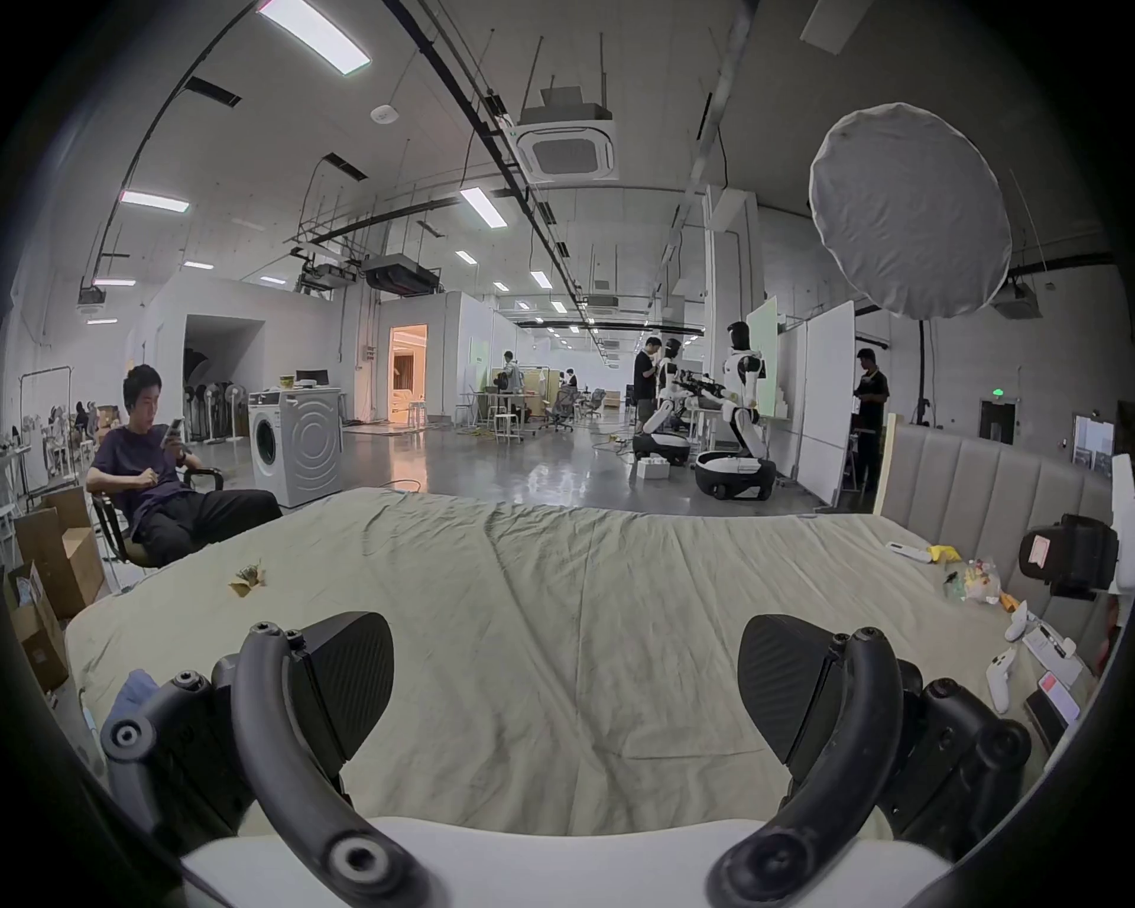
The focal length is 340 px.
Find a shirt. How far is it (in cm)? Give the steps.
Position in the image: (644, 386)
Opposite edges: (644, 351), (644, 399)
Span in the image = 399 - 351 = 48 px
Physical span: about 68.1 cm
Depth = focal length * physical span / span in the image = 340 * 68.1 / 48 = 482.4 cm
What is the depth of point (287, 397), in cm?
173.3
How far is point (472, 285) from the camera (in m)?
7.119
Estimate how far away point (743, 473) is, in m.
2.574
